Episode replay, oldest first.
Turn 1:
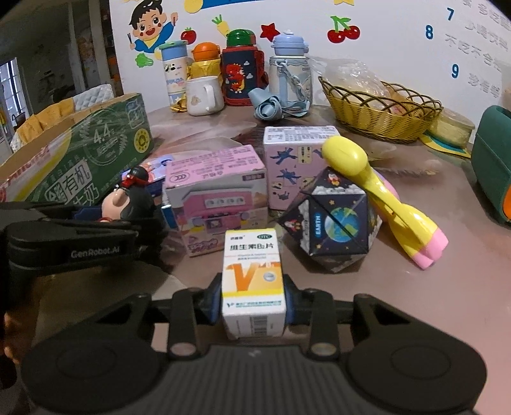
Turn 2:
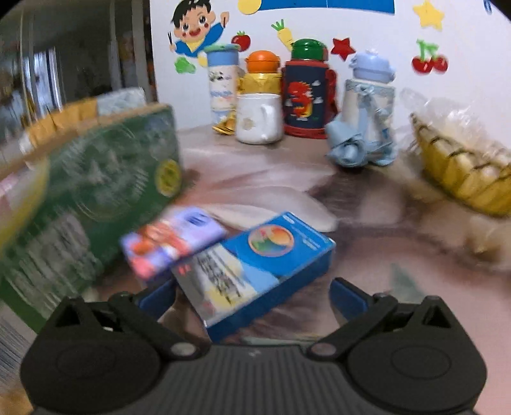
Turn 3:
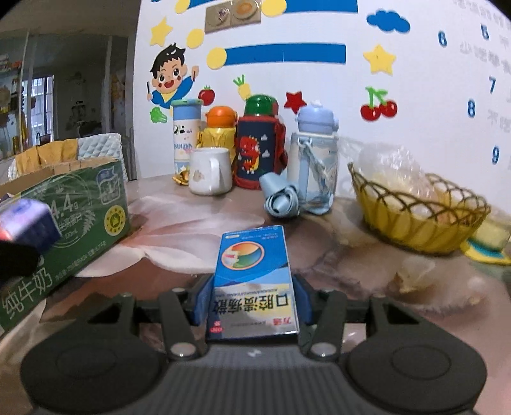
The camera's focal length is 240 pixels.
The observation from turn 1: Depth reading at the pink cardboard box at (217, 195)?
16.1 centimeters, roughly.
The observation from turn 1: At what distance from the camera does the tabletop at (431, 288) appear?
15.1 centimeters from the camera.
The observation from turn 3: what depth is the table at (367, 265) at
Looks like 25.4 centimeters.
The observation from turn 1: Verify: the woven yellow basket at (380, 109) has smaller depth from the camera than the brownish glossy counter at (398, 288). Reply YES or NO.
NO.
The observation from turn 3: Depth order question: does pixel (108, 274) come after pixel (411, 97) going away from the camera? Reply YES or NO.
NO.
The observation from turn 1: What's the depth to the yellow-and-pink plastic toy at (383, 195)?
About 15.7 centimeters from the camera.
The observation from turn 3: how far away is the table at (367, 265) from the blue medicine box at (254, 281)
Estimated: 17.7 centimeters.
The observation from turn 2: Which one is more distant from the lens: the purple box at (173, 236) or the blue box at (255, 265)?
That would be the purple box.
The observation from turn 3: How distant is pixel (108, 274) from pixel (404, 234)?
36.1 centimeters
